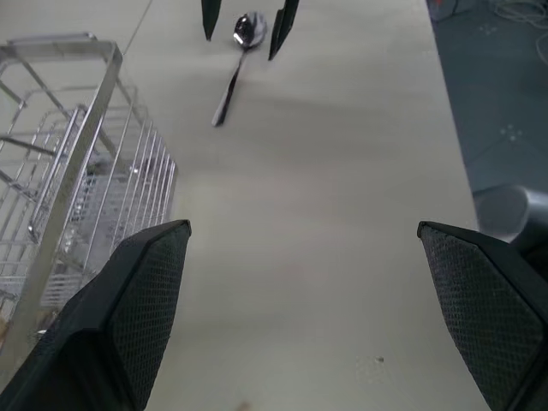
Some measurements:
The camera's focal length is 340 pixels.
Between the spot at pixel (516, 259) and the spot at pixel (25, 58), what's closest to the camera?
spot at pixel (516, 259)
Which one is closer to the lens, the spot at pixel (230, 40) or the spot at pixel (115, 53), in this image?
spot at pixel (115, 53)
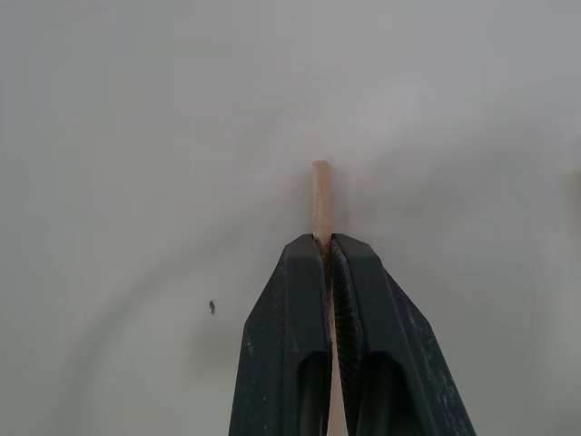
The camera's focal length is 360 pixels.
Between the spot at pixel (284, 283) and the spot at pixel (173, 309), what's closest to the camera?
spot at pixel (284, 283)
